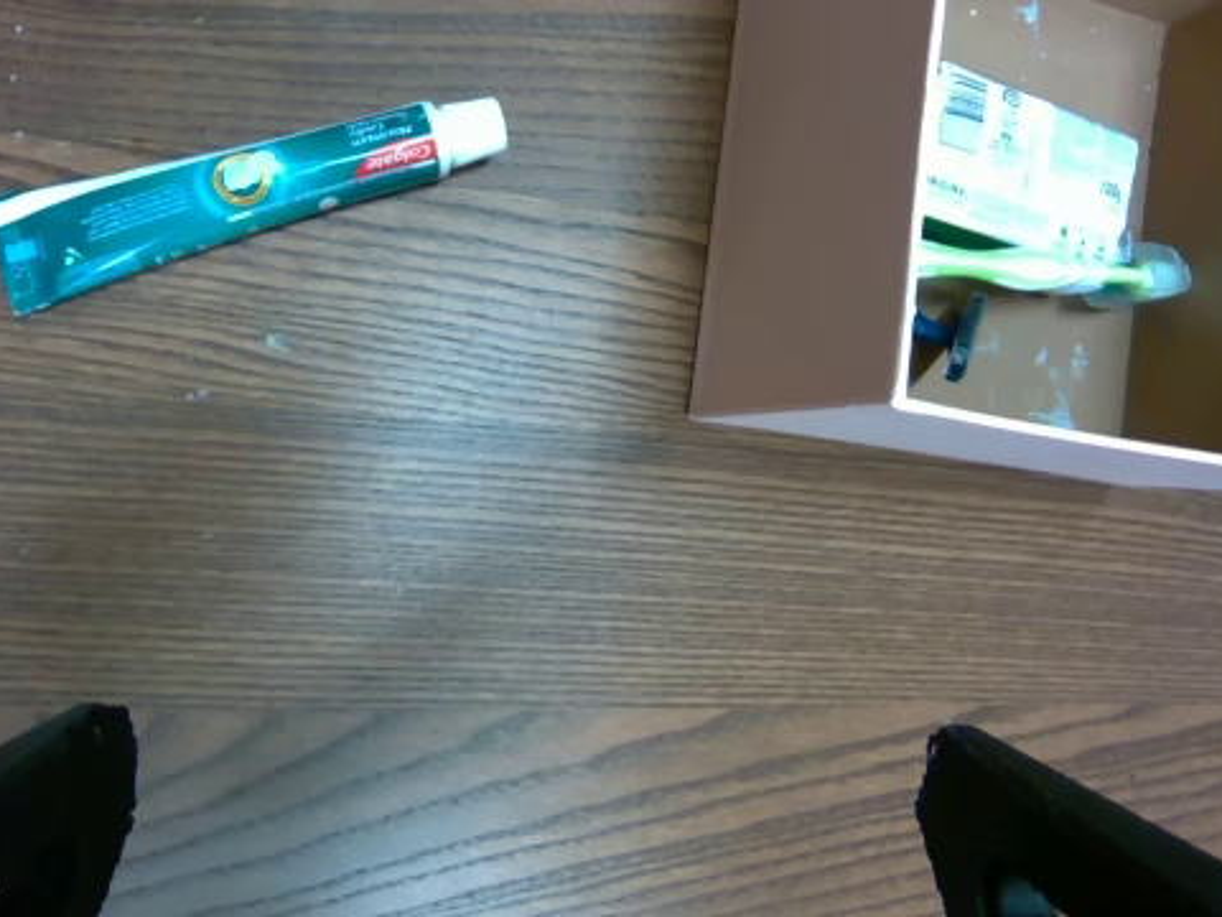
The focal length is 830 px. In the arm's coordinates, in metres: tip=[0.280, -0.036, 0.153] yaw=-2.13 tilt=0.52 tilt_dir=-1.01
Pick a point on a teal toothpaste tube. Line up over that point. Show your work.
Teal toothpaste tube: pixel (87, 230)
Spot straight below the gripper: (386, 572)
Gap right in the picture ~ -0.083 m
Gap up in the picture ~ 0.095 m
Picture right, in the arm's axes = (cos(yaw), sin(yaw)) = (cos(-2.13), sin(-2.13)) = (-0.531, -0.848)
Picture up, in the arm's axes = (-sin(yaw), cos(yaw)) = (0.848, -0.531)
Move = gap right * picture right + gap up * picture up = -0.083 * (-0.531, -0.848) + 0.095 * (0.848, -0.531) = (0.125, 0.020) m
Goal = tip + move = (0.280, -0.036) + (0.125, 0.020) = (0.405, -0.016) m
Distance to move = sqrt(0.125**2 + 0.020**2) = 0.127 m
Already lined up (within 0.02 m)? 0.127 >= 0.02, so no
